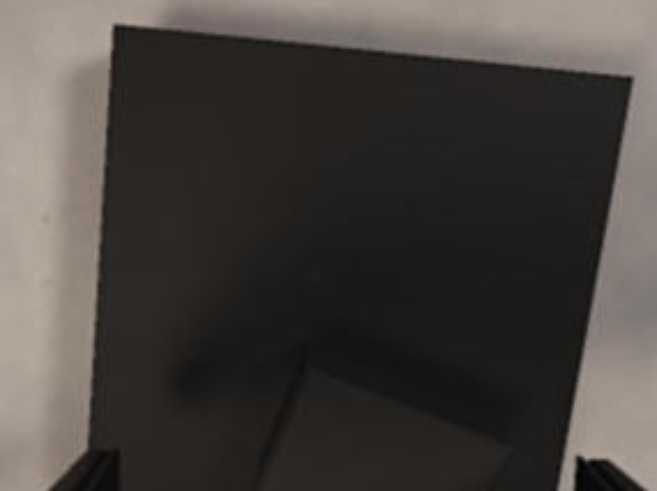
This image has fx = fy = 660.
How far do the fingertips need to slide left or right to match up with the box at x=365, y=263 in m?
=> right by 0.007 m
For pointing straight at the box at x=365, y=263, is the needed shift up or down in the camera frame?
=> up
What does the arm have to do, in the gripper's frame, to bring its fingertips to point x=353, y=104 in m?
=> right by 0.003 m, up by 0.088 m, forward by 0.034 m
How far apart sideways are the gripper tips and point x=429, y=61, and in what direction in m?
=> right by 0.023 m
The box at x=365, y=263 — how far ahead of the fingertips along the approach axis in m?
=> 0.034 m
Relative to the claw's center line in the wrist camera, how far up or down is point x=429, y=61 in m?
=> up by 0.100 m
